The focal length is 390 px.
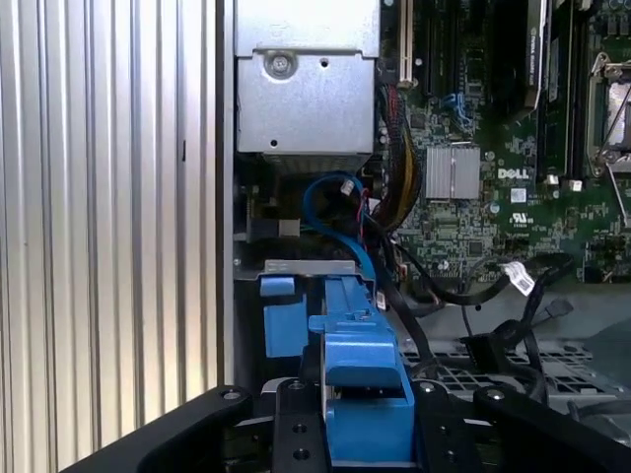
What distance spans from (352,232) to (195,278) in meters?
0.17

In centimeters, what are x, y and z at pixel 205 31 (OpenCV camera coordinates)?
(-9.7, -18.4, 33.8)

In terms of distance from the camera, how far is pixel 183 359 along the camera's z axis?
1.152 ft

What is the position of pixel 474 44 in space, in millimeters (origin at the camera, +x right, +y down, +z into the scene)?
(130, -161, 317)

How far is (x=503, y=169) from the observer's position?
323 mm

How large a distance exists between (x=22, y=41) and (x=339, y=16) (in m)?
0.32

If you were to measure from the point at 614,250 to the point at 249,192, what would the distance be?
316mm

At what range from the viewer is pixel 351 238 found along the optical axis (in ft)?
0.80

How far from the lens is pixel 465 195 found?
0.32 meters

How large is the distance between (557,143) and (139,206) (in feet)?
1.15

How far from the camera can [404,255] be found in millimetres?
325

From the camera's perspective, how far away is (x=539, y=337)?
34.3 centimetres

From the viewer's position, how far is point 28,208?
0.34 meters

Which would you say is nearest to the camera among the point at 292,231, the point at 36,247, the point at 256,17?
the point at 256,17

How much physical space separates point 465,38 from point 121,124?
302 millimetres

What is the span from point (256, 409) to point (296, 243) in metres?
0.14

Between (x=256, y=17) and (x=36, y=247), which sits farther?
(x=36, y=247)

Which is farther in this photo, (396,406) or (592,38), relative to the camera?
(592,38)

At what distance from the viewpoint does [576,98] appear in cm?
31.8

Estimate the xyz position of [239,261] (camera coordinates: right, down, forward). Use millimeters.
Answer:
(-40, 10, 200)

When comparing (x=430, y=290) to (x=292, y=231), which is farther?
(x=430, y=290)

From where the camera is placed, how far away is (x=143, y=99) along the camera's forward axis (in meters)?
0.34

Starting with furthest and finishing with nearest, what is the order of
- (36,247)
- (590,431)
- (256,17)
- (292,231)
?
(36,247)
(292,231)
(256,17)
(590,431)
